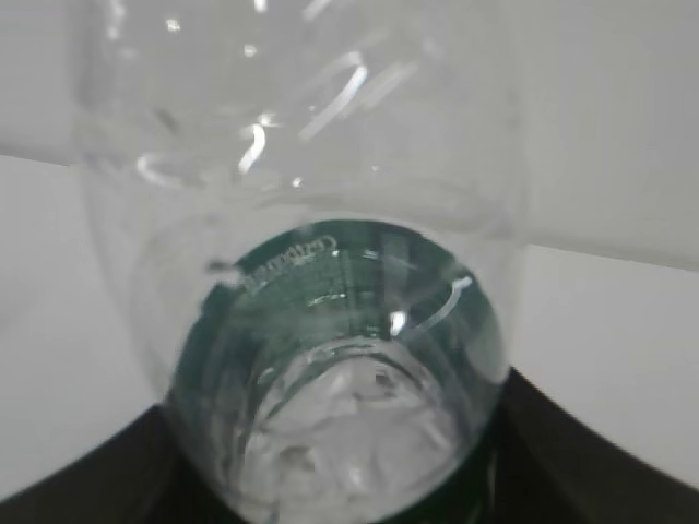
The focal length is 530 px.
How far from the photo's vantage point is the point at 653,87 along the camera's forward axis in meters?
0.373

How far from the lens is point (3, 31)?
0.462 meters

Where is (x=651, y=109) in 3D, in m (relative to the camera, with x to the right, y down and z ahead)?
(0.212, -0.094, 0.383)

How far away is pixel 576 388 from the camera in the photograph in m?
0.323

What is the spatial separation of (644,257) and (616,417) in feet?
0.635

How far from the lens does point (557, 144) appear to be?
41.2 cm

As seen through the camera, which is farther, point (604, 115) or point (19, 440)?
point (604, 115)

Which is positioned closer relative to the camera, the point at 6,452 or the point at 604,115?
the point at 6,452

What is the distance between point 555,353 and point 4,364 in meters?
0.338

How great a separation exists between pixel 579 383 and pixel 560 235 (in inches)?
6.56

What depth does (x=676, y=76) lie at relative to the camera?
0.366 metres

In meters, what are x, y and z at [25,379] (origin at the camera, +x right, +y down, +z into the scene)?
(-0.190, 0.080, 0.314)

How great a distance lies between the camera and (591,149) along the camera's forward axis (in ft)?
1.343

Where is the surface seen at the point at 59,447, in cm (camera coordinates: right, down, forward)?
(-15.0, 10.5, 27.8)

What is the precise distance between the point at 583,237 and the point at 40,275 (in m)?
0.429

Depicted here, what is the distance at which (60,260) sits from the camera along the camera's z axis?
1.338 feet

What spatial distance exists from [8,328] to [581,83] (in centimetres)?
42.0

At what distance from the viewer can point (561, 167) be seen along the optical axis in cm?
42.3

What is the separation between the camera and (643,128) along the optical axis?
0.392 metres

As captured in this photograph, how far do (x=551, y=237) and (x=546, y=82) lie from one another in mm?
137
